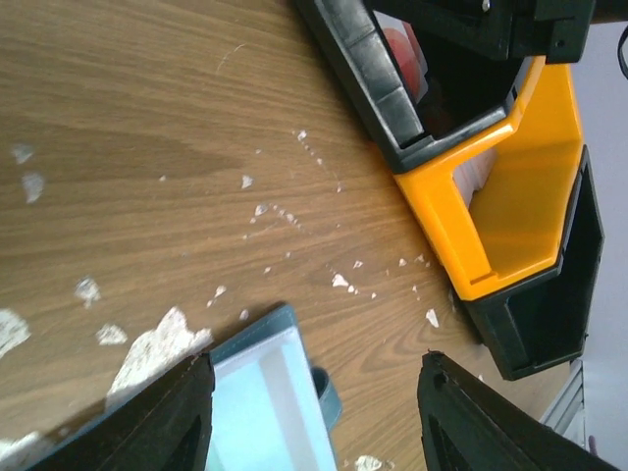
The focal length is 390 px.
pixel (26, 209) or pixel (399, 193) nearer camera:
pixel (26, 209)
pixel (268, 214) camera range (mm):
193
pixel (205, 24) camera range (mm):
168
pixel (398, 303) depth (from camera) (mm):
272
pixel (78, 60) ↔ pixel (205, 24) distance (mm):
58
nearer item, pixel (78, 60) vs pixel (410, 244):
pixel (78, 60)
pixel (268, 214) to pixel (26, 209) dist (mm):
99
